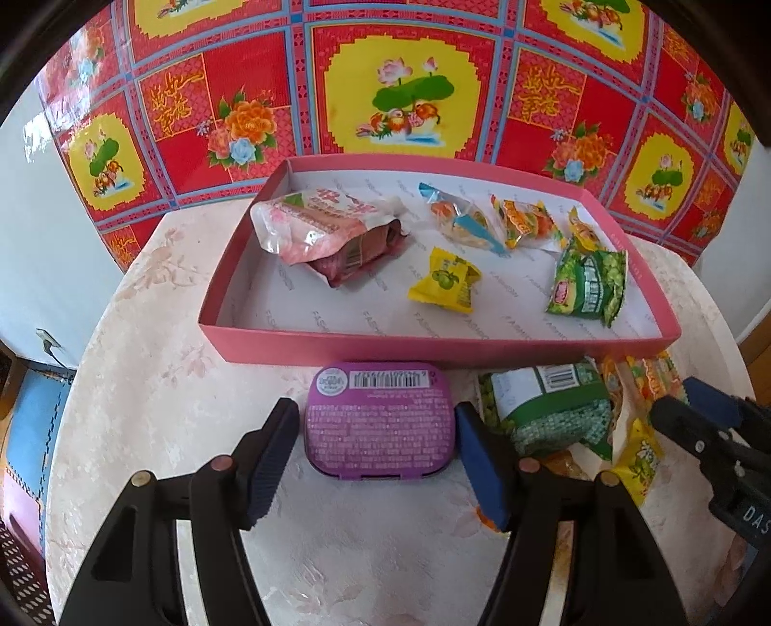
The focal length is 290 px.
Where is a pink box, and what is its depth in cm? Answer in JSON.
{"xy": [433, 344], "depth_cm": 11.2}
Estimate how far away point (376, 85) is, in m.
0.16
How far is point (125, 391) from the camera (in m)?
0.12
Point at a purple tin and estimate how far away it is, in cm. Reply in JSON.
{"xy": [380, 423], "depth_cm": 10.5}
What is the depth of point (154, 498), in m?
0.05
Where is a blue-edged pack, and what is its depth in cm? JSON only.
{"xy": [459, 221], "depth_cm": 16.4}
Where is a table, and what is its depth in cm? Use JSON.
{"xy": [145, 384], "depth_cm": 12.6}
